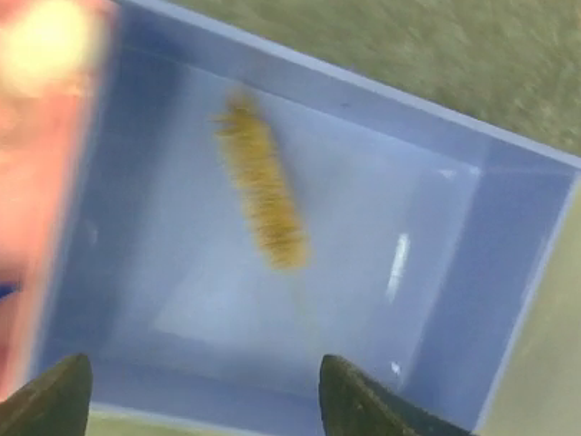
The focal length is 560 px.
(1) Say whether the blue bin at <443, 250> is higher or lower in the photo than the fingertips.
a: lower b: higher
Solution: b
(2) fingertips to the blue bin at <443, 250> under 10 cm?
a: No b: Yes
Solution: a
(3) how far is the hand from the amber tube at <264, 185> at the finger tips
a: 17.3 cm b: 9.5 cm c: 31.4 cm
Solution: a
